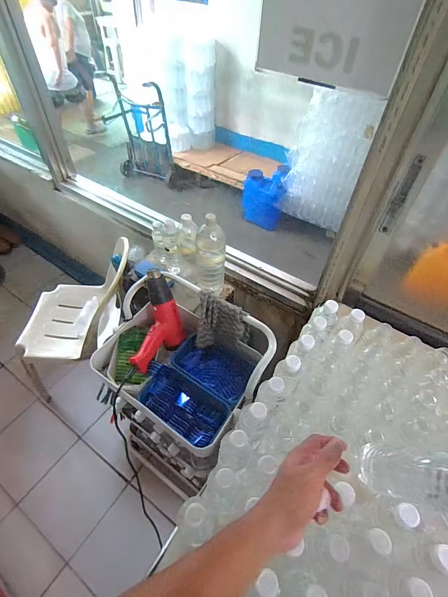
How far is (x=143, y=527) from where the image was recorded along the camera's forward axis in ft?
3.62

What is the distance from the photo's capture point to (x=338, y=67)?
560 millimetres

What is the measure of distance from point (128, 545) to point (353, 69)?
1.50 meters

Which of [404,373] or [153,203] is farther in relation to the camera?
[153,203]

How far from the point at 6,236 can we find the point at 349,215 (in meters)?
1.88

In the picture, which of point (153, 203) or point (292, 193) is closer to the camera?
point (292, 193)

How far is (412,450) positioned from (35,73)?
1.53 m

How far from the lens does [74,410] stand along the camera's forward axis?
1350 millimetres

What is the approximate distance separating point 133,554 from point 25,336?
878mm

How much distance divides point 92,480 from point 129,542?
274 mm

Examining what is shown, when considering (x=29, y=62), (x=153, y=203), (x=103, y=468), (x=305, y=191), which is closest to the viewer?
(x=29, y=62)

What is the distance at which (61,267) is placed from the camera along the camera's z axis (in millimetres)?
1832

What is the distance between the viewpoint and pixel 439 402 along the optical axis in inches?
20.59

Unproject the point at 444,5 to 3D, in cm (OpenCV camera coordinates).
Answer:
(29.6, -39.4, 41.1)

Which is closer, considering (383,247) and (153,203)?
(383,247)

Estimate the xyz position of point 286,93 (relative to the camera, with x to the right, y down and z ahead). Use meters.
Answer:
(0.481, -1.584, 2.356)

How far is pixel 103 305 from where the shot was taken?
95.3 centimetres

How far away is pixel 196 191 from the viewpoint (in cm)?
270.6

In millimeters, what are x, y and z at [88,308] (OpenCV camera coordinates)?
(-564, 40, 1273)

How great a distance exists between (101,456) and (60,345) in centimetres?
49.2

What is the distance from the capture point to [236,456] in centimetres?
44.5

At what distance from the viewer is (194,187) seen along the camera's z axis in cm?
270.4

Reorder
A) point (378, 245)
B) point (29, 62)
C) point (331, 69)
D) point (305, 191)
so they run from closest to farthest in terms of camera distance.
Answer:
point (331, 69)
point (378, 245)
point (29, 62)
point (305, 191)
